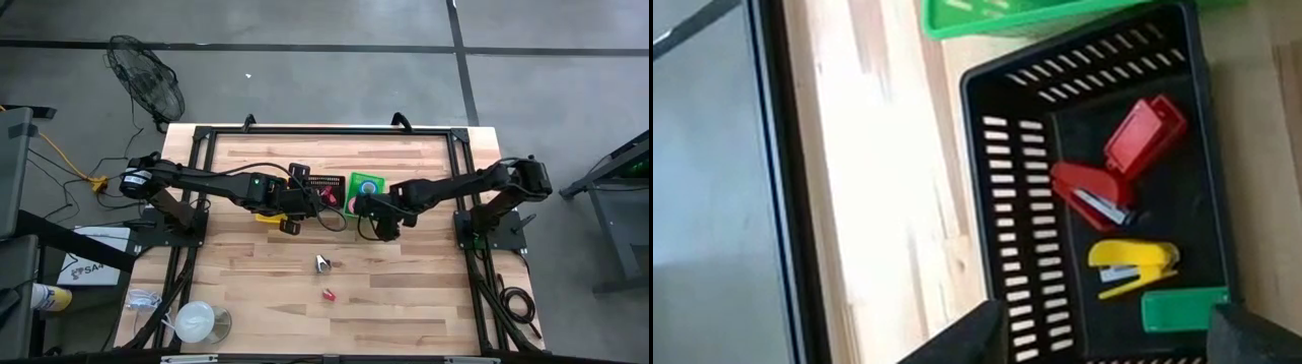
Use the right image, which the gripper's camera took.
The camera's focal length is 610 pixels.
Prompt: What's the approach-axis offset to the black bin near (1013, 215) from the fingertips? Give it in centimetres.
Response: Around 17.5 cm

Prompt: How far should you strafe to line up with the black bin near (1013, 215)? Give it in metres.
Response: Left 0.031 m

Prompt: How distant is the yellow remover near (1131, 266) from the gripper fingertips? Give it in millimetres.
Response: Around 164 mm

